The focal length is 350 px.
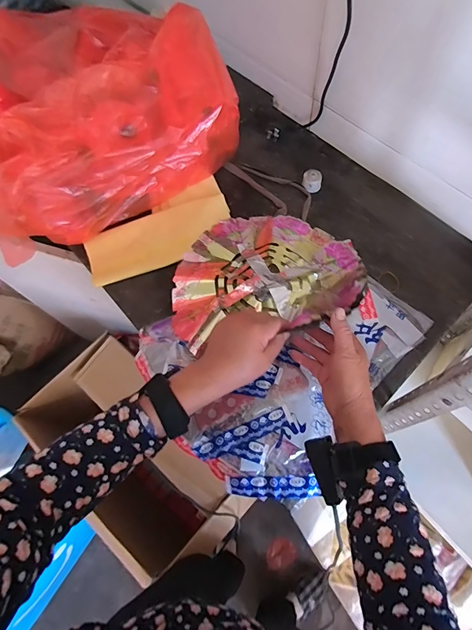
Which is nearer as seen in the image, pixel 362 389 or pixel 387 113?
pixel 362 389

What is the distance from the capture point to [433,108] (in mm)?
507

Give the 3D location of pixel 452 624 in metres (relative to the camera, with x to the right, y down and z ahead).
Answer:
(0.171, 0.242, 0.275)

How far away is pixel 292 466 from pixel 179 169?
0.500m

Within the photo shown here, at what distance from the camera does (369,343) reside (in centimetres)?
52.5

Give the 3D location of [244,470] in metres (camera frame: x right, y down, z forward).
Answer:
(0.014, 0.202, 0.472)

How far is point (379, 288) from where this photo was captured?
56.3 centimetres

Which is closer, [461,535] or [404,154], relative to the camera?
[404,154]

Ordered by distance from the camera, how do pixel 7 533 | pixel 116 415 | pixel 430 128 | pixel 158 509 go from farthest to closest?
pixel 158 509 → pixel 430 128 → pixel 116 415 → pixel 7 533

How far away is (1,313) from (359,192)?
1.305 m

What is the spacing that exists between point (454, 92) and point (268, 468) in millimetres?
613

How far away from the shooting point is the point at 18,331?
4.537 ft

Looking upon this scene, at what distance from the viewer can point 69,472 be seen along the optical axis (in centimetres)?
34.5

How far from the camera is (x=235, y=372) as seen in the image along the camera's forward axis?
1.310 feet

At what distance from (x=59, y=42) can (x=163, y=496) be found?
1.269 meters

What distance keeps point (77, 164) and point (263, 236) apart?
0.303m

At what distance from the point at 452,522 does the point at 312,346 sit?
1.712 ft

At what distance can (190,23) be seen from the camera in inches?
20.91

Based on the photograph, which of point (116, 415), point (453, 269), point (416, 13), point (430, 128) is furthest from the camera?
point (453, 269)

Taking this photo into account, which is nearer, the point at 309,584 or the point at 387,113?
the point at 387,113

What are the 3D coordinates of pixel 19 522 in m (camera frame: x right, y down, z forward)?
(-0.176, 0.169, 0.317)

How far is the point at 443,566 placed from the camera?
2.278 feet

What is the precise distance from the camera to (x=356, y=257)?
555mm
